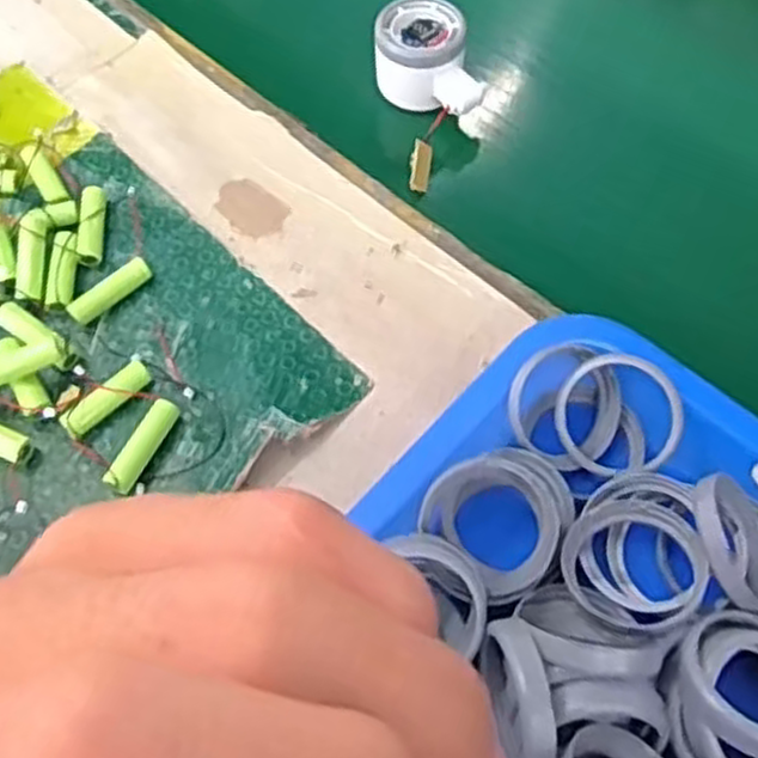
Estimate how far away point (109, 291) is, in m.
0.493
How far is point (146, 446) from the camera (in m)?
0.441
